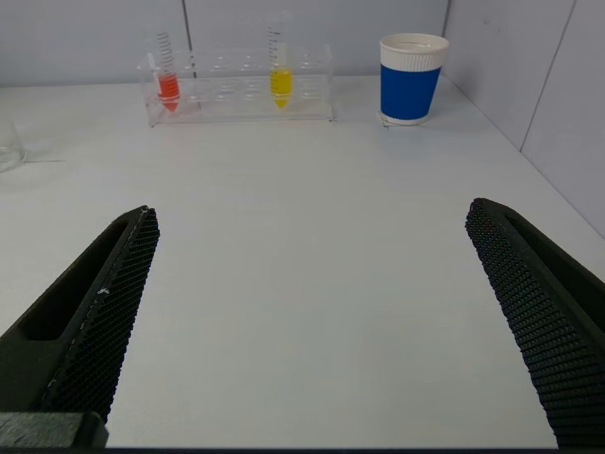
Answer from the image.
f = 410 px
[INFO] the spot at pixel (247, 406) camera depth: 8.8 inches.
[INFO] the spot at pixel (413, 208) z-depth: 14.7 inches.
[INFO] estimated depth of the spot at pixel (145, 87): 20.3 inches.
